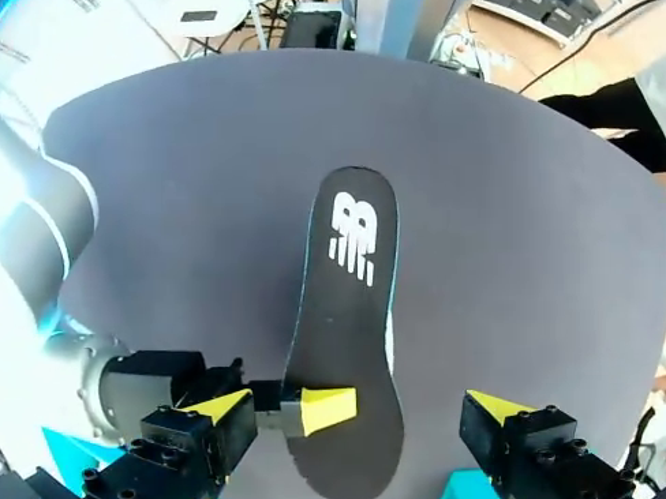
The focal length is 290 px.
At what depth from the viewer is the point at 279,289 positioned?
1.201ft

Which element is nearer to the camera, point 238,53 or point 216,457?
point 216,457

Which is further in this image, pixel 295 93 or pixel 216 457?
pixel 295 93

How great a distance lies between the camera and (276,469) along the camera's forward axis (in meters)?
0.35

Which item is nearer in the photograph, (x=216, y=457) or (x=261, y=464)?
(x=216, y=457)

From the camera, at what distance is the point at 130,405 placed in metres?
0.14

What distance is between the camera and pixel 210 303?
37.0 centimetres

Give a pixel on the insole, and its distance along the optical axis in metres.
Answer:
[343,346], 0.177 metres

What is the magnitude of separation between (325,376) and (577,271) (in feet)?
1.43

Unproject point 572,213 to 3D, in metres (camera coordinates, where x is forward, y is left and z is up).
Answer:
(0.347, -0.382, 0.074)

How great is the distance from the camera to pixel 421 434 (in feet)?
1.13

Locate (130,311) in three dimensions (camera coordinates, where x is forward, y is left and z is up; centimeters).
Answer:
(37.8, 33.3, -8.7)

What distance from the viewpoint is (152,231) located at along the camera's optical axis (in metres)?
0.38

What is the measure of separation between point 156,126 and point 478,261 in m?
0.54

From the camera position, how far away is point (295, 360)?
17.6cm

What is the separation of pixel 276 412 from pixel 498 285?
0.34 meters

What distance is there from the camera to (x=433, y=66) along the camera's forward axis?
369 mm

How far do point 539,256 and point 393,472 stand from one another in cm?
35.8
